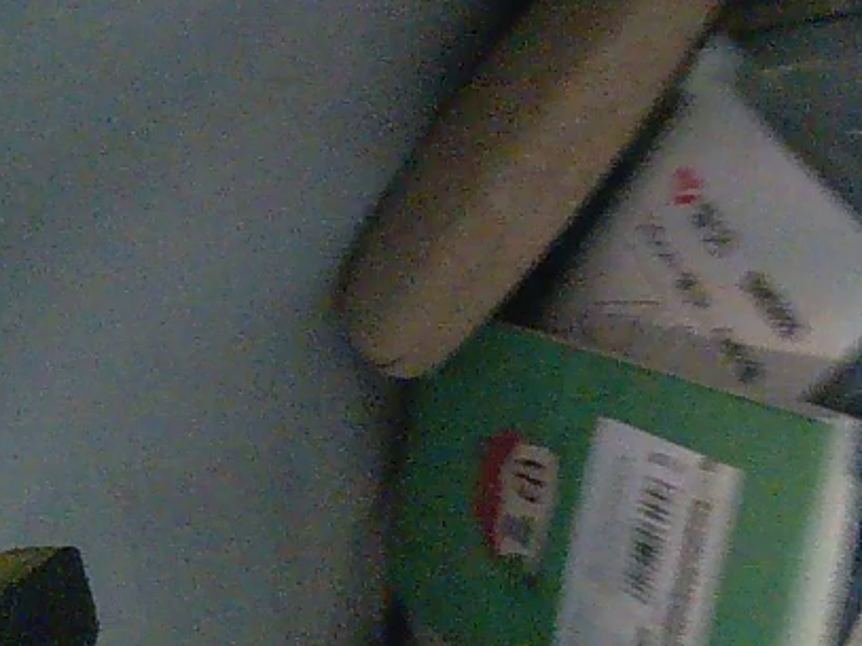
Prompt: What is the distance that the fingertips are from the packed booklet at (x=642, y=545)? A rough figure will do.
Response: 75 mm

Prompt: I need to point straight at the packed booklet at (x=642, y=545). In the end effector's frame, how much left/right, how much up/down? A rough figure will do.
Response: 31 mm to the right, then 44 mm down

